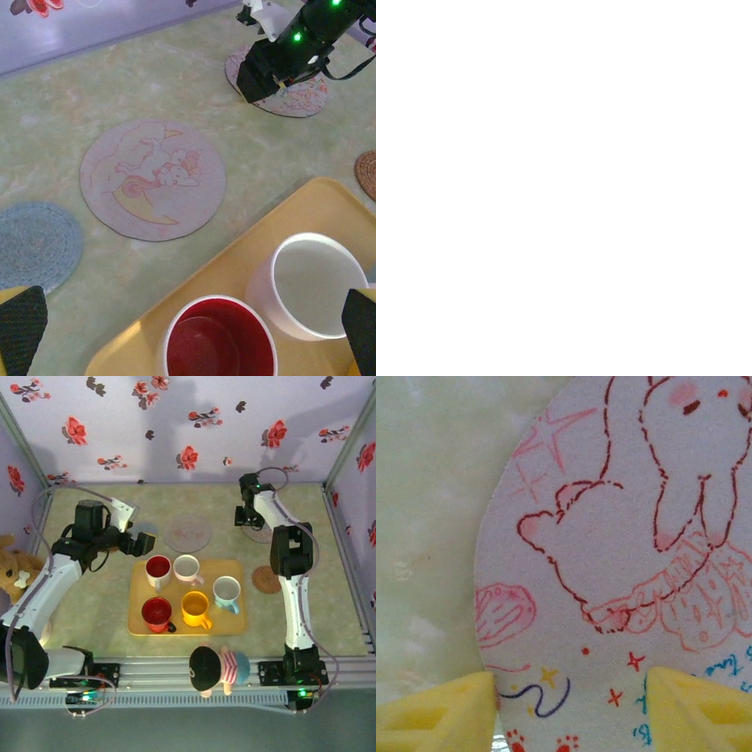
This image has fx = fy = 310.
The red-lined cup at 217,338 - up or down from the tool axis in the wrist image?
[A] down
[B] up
[A]
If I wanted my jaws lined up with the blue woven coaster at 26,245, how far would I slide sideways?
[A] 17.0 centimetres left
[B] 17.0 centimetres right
[A]
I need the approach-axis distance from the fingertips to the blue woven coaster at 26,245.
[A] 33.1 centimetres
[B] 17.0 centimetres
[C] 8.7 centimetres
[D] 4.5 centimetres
[B]
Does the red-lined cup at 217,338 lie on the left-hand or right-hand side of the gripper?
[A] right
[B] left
[A]
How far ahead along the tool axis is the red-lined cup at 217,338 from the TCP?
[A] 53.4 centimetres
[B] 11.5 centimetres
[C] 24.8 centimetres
[B]
